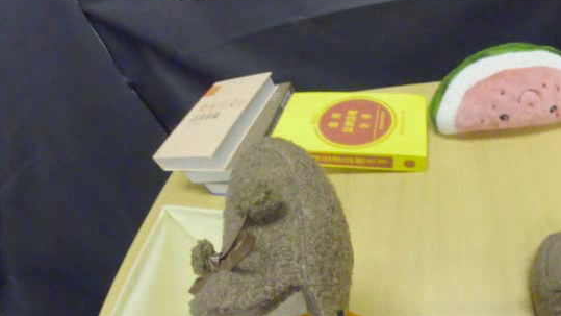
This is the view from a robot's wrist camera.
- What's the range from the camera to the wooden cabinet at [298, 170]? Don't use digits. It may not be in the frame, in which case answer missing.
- missing
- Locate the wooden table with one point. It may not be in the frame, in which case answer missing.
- [478, 233]
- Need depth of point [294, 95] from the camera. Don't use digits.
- six hundred seventy-eight millimetres
